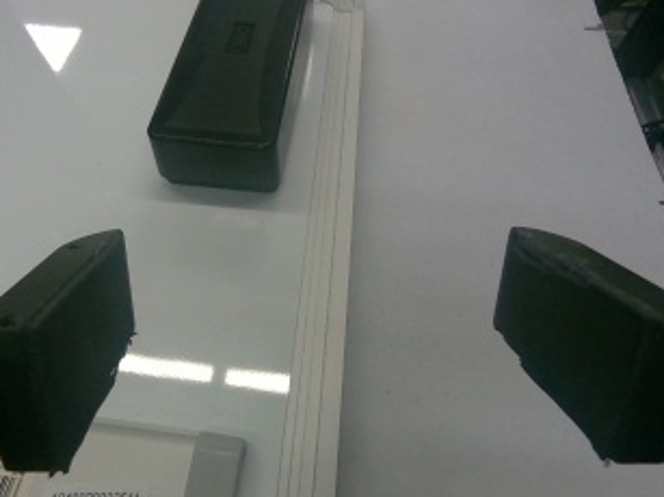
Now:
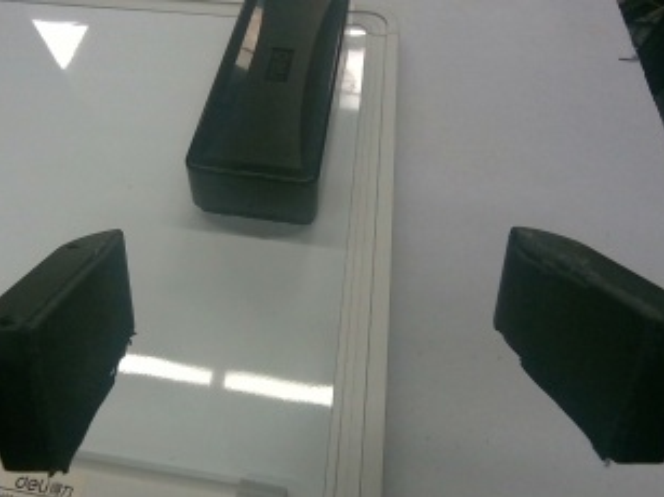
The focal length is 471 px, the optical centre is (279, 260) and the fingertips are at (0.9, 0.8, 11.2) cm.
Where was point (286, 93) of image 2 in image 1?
[246, 64]
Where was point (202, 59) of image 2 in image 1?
[168, 44]
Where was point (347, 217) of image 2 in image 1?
[310, 187]
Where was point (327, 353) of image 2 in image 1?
[287, 319]
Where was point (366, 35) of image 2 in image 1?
[332, 11]
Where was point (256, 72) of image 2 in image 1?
[217, 45]
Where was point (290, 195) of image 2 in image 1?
[252, 162]
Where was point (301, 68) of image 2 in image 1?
[262, 40]
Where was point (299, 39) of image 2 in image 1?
[261, 14]
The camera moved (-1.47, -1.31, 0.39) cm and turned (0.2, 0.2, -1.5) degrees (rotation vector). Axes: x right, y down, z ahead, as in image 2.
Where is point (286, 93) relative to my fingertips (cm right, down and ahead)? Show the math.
Match in image 1: (246, 64)
Lens distortion: small
Corrected for the turn = (246, 64) rotated by (-0.2, -0.2, 1.5) degrees = (250, 65)
Parallax in x = 250 - 286 = -36 px
Pixels from centre = 250 - 279 = -29 px
Depth = (focal length * move right - pixels from centre * move ahead) / parallax = (471 * (-1.47) - (-29) * 0.39) / (-36) = (-692.37 - (-11.31)) / (-36) = -681.06 / (-36) = 18.9 cm
Right of the camera = (x - centre x) * depth / focal length = (286 - 279) * 18.9 / 471 = 0.3 cm
Down from the camera = (y - centre y) * depth / focal length = (93 - 260) * 18.9 / 471 = -6.7 cm
From the fingertips = (right, down, depth) - fingertips = (0.3, -6.7, 18.9) - (0.9, 0.8, 11.2) = (-0.6, -7.5, 7.7) cm
Between the fingers? no
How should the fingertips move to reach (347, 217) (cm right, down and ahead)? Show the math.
Match in image 1: (310, 187)
Lens distortion: small
Corrected for the turn = (310, 187) rotated by (-0.2, -0.2, 1.5) degrees = (310, 190)
Parallax in x = 310 - 347 = -37 px
Pixels from centre = 310 - 279 = 31 px
Depth = (focal length * move right - pixels from centre * move ahead) / parallax = (471 * (-1.47) - 31 * 0.39) / (-37) = (-692.37 - 12.09) / (-37) = -704.46 / (-37) = 19.0 cm
Right of the camera = (x - centre x) * depth / focal length = (347 - 279) * 19.0 / 471 = 2.7 cm
Down from the camera = (y - centre y) * depth / focal length = (217 - 260) * 19.0 / 471 = -1.7 cm
From the fingertips = (right, down, depth) - fingertips = (2.7, -1.7, 19.0) - (0.9, 0.8, 11.2) = (1.8, -2.5, 7.8) cm
Between the fingers? no
